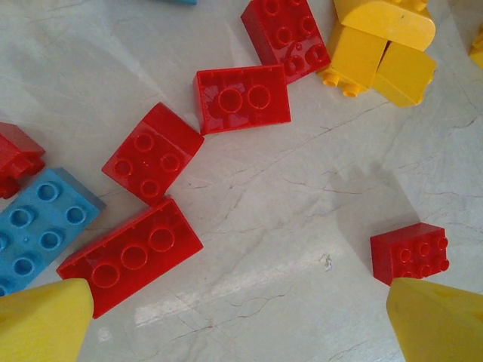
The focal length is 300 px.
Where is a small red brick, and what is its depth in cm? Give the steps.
Position in the image: (408, 251)
Opposite edges: (372, 259), (447, 245)
Size in pixels = √((447 − 372)² + (259 − 245)²) = 76 px
Actual size ≈ 5.0 cm
Distance from the camera = focal length × actual size ÷ size in pixels = 300 × 5.0 ÷ 76 = 19.7 cm
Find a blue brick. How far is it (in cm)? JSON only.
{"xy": [41, 226], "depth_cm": 13.8}
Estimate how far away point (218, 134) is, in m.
0.176
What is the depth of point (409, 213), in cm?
22.0
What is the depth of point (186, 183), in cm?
17.4
